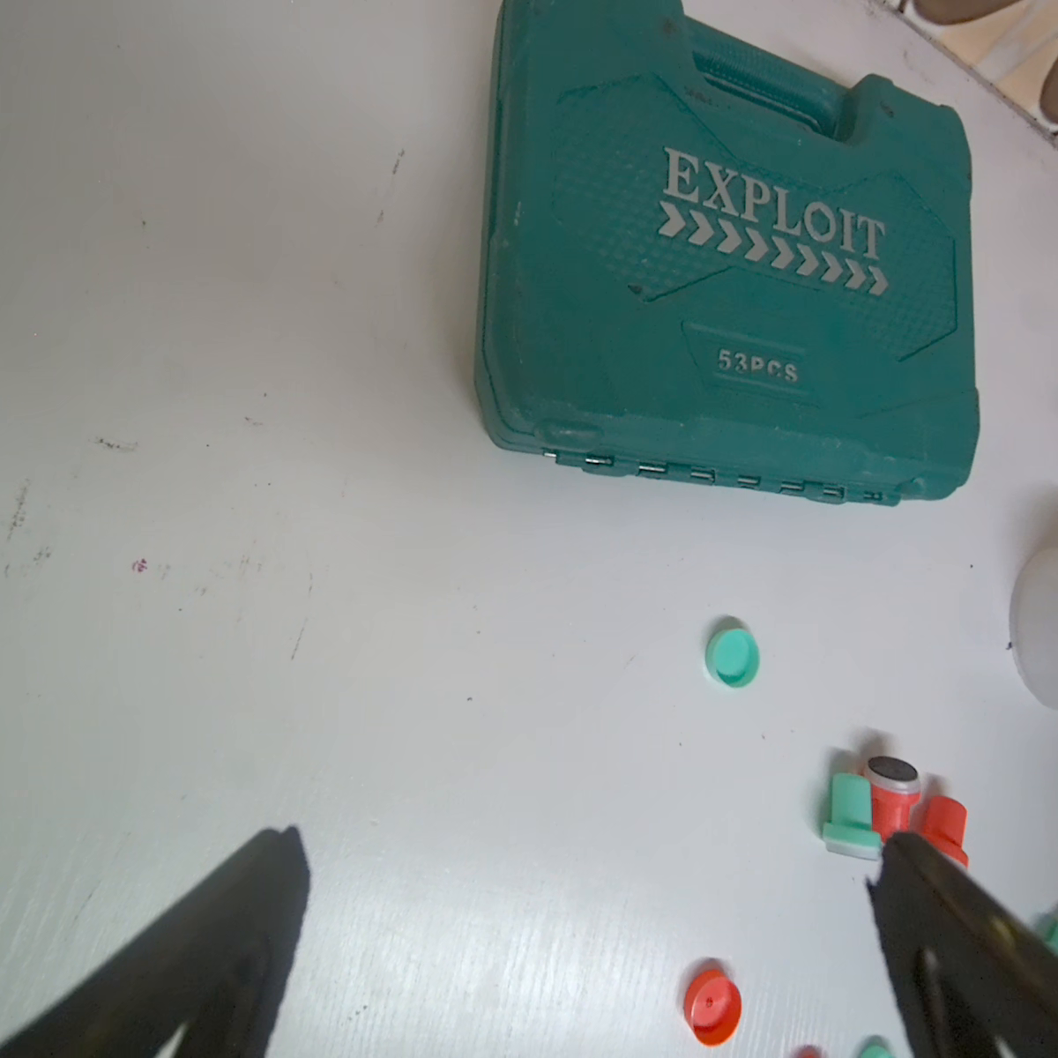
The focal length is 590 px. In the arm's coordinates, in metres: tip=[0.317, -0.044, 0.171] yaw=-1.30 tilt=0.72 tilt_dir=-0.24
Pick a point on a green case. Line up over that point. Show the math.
Green case: at (727, 256)
Going straight down, the gripper lands at: (436, 715)
Gap right in the image ≈ 0.104 m
Gap up in the image ≈ 0.177 m
Image right, in the arm's axes = (cos(yaw), sin(yaw)) = (cos(-1.30), sin(-1.30)) = (0.267, -0.964)
Image up, in the arm's axes = (-sin(yaw), cos(yaw)) = (0.964, 0.267)
Move = gap right × image right + gap up × image up = 0.104 × (0.267, -0.964) + 0.177 × (0.964, 0.267) = (0.198, -0.053) m
Target = tip + move = (0.317, -0.044) + (0.198, -0.053) = (0.515, -0.097) m
Distance to move = √(0.198² + (-0.053)²) = 0.205 m
Already lined up (within 0.02 m)? 0.205 ≥ 0.02, so no
